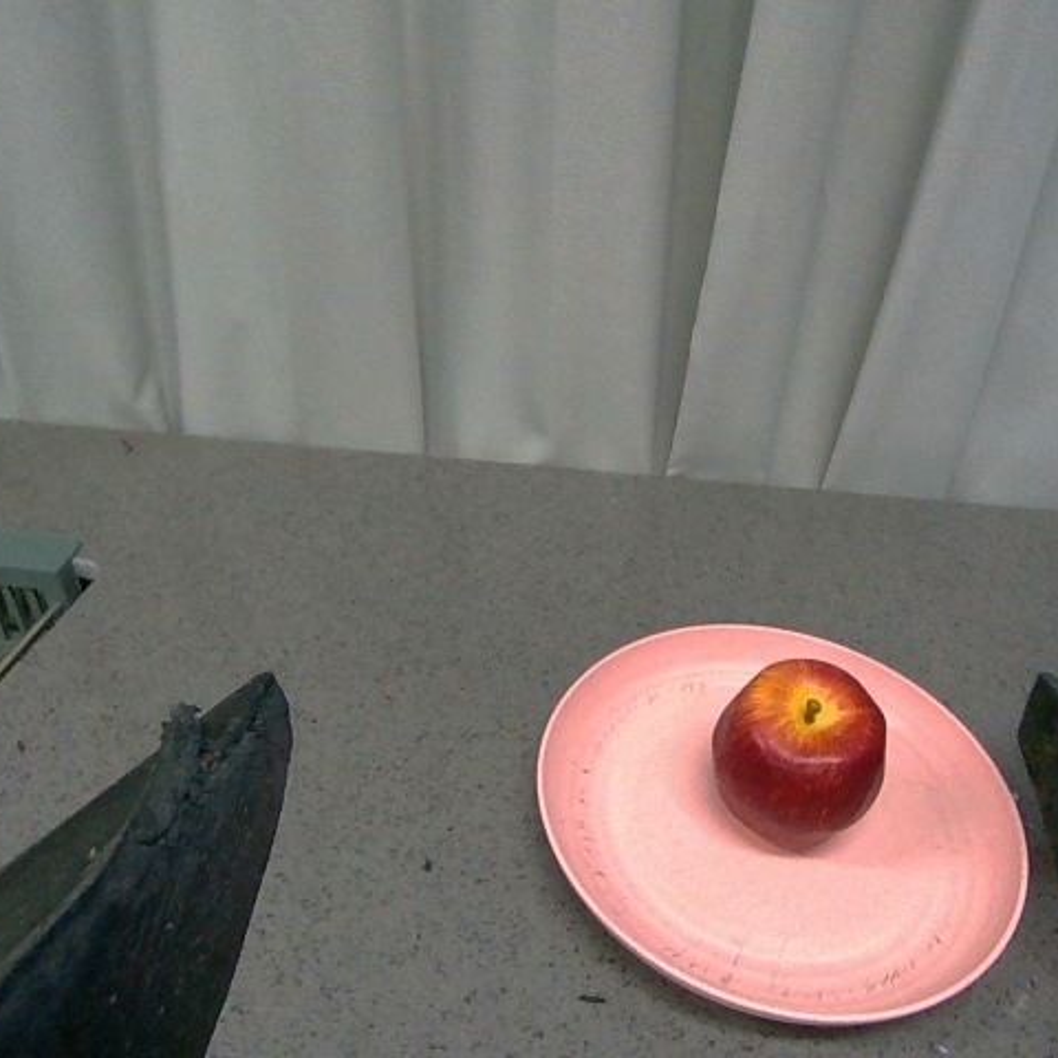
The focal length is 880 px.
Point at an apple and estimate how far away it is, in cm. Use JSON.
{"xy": [799, 737], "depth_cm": 38.2}
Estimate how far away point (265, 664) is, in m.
0.516
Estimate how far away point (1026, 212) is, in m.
0.583
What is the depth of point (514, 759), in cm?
46.1
